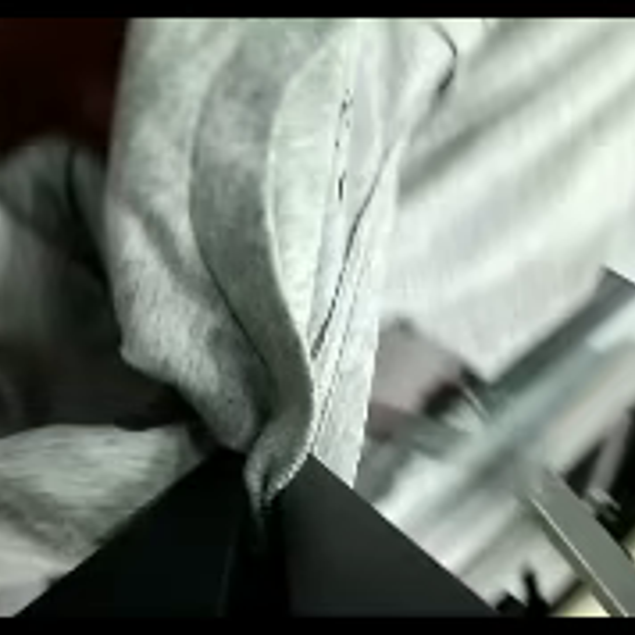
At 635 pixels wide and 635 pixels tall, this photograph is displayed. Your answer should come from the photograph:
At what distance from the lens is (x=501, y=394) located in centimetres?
54.1

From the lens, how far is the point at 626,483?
2.453ft

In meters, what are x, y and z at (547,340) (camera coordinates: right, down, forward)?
(0.144, 0.015, 0.547)

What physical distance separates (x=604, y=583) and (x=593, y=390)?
0.165 metres

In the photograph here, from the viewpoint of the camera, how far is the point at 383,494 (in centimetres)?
50.3

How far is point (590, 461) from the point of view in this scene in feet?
2.338

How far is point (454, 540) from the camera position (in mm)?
584

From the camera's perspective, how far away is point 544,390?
1.922ft

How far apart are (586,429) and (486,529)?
11.7 centimetres

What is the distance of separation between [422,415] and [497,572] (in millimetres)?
278

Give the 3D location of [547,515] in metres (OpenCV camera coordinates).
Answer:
(0.155, 0.134, 0.587)

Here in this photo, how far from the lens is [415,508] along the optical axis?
54.1cm

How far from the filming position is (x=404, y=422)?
480 mm

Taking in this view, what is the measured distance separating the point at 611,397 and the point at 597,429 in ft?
0.092

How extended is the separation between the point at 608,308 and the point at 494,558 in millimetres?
233

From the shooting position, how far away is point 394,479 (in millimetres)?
505

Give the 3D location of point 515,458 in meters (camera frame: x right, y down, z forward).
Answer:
(0.141, 0.101, 0.621)
